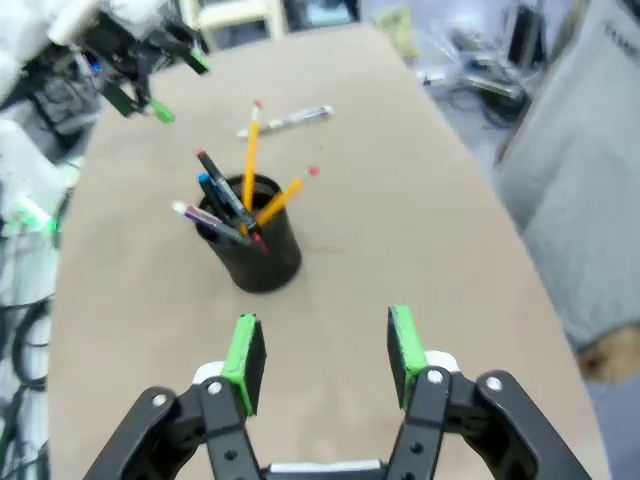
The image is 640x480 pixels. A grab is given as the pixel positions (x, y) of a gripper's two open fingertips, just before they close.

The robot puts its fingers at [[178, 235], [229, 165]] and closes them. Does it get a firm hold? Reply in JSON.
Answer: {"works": true}

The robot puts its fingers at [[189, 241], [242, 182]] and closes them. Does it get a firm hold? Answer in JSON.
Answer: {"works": true}

